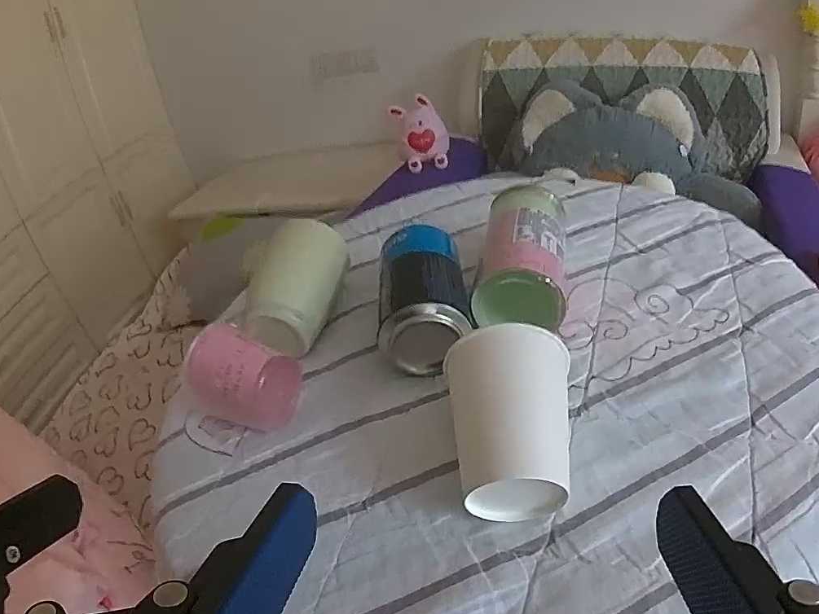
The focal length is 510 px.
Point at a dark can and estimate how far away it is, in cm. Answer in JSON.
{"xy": [422, 285], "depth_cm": 33.0}
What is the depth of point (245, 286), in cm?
114.2
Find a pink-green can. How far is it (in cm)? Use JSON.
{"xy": [522, 270], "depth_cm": 32.6}
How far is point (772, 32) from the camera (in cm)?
86.8
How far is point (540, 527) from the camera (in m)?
0.253
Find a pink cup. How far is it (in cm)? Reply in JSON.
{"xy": [237, 377], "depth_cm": 30.1}
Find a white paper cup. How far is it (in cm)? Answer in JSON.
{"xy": [508, 373], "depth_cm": 25.9}
